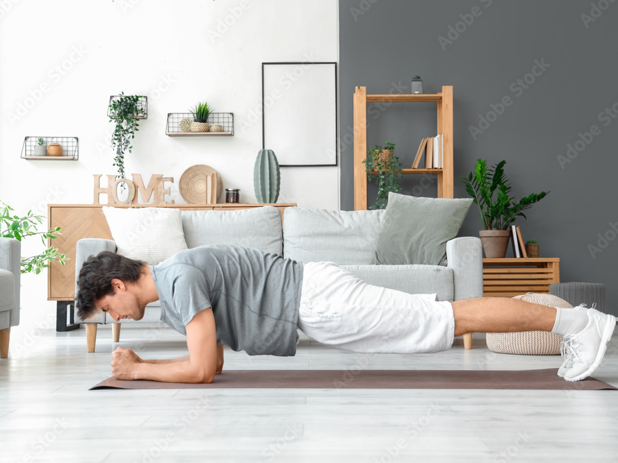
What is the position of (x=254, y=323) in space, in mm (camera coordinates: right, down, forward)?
(-178, 298, 1953)

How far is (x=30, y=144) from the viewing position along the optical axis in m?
4.87

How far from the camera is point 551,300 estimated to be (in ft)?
9.52

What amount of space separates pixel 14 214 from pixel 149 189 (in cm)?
117

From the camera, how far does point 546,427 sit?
1479 mm

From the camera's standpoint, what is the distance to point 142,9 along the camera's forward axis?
495 cm

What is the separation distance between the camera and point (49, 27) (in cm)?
496

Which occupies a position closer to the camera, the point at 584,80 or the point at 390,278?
the point at 390,278

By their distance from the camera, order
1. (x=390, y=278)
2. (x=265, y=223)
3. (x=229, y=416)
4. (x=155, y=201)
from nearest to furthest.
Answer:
1. (x=229, y=416)
2. (x=390, y=278)
3. (x=265, y=223)
4. (x=155, y=201)

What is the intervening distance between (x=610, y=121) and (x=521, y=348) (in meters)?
2.69

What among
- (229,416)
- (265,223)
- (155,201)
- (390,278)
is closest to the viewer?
(229,416)

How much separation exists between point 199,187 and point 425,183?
1.80 m

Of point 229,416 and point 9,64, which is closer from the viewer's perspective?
point 229,416

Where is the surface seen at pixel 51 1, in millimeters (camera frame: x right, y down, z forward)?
(-2120, -1898, 4971)

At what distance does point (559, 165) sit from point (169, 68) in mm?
3235

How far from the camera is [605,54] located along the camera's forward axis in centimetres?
472

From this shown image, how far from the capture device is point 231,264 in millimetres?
1962

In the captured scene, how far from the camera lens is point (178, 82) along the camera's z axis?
494 cm

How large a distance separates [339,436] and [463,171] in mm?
3642

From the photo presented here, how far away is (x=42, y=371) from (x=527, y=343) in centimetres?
215

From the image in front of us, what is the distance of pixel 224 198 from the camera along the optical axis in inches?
192

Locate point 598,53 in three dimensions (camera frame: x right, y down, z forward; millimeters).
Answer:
(2290, -1415, 4719)

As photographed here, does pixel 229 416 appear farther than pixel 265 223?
No
